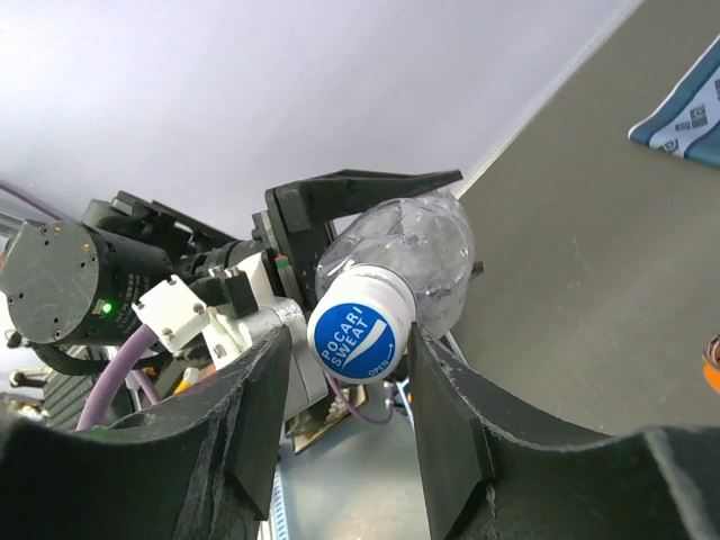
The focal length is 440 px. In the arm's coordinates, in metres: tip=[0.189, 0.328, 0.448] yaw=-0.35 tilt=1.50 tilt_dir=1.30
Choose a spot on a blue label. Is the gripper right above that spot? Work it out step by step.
Blue label: pixel (356, 345)
Going straight down, the gripper lands at: (701, 482)
Gap right in the picture ≈ 0.014 m (measured parallel to the ground, though from here the point appears left of the landing spot)
Gap up in the picture ≈ -0.012 m (measured parallel to the ground, though from here the point appears above the landing spot)
Picture right, in the arm's axes = (cos(yaw), sin(yaw)) = (cos(-0.35), sin(-0.35)) = (0.939, -0.343)
Picture up, in the arm's axes = (-sin(yaw), cos(yaw)) = (0.343, 0.939)
Move = gap right · picture right + gap up · picture up = 0.014 · (0.939, -0.343) + (-0.012) · (0.343, 0.939) = (0.009, -0.016) m
Goal = tip + move = (0.189, 0.328) + (0.009, -0.016) = (0.198, 0.312) m
Length of the move = √(0.009² + (-0.016)²) = 0.018 m
Lined up (within 0.02 m)? 0.018 < 0.02, so yes
